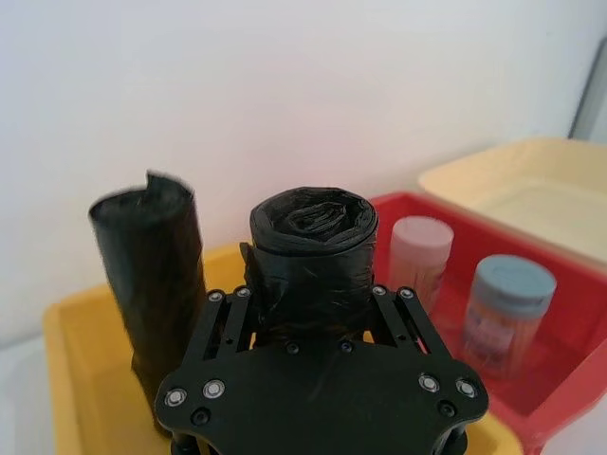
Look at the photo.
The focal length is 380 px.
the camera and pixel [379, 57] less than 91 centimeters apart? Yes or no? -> yes
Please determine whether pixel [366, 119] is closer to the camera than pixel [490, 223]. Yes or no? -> no
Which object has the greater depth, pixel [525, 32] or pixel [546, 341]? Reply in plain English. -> Out of pixel [525, 32] and pixel [546, 341], the one further from the camera is pixel [525, 32].
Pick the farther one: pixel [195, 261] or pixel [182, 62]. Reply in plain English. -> Of pixel [195, 261] and pixel [182, 62], the one farther from the camera is pixel [182, 62].
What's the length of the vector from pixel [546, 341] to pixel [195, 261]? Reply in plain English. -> Pixel [546, 341] and pixel [195, 261] are 29.5 centimeters apart.
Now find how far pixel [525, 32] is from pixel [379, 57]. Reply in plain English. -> The distance from pixel [379, 57] to pixel [525, 32] is 31.2 centimeters.
